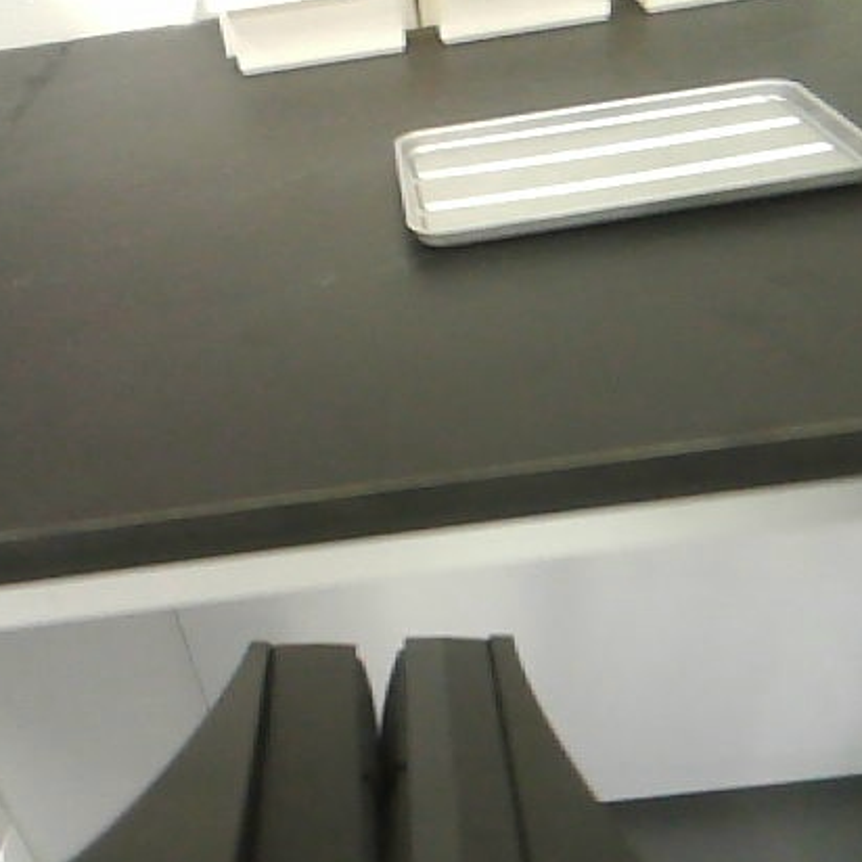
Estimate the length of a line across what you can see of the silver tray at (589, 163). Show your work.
Real size ≈ 24.0 cm
Edge pixels: (403, 192), (852, 123)
Apparent size = √((852 - 403)² + (192 - 123)²) = 454 px
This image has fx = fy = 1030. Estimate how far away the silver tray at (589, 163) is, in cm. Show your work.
Distance from the camera = focal length · real size / apparent size = 1030 · 24.0 / 454 = 54.4 cm
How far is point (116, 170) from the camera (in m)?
0.69
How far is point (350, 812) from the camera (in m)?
0.09
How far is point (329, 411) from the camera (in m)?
0.42
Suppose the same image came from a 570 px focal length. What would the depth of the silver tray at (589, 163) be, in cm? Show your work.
Distance from the camera = focal length · real size / apparent size = 570 · 24.0 / 454 = 30.1 cm
